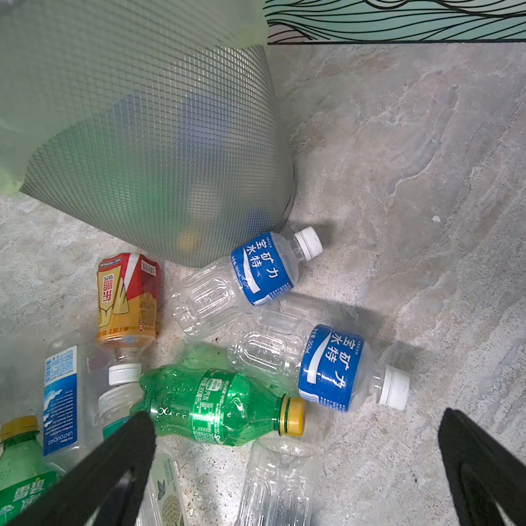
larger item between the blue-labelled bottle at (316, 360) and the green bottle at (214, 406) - The blue-labelled bottle
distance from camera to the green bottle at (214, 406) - 25.6 cm
